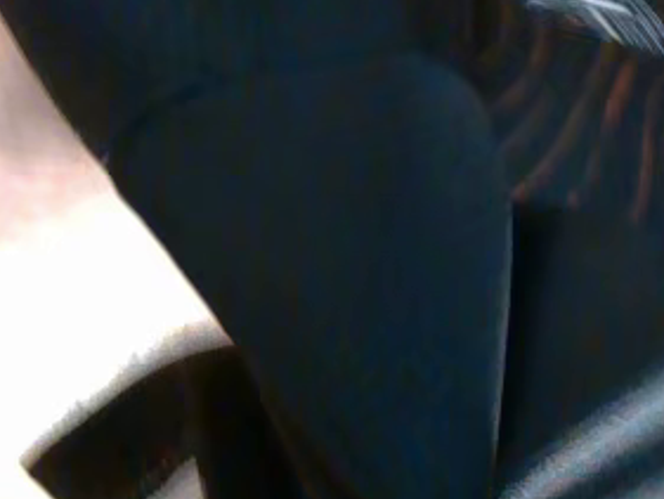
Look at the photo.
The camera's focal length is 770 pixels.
**Question:** depth of point (98, 424)
I need it in m.
**Answer:** 0.301 m.

**Question:** What's the range from the camera to point (24, 242) (m)?
**Answer:** 0.266 m.

**Question:** Determine whether point (24, 464) is located at a distance greater than 0.2 m from the camera.
**Answer:** Yes.

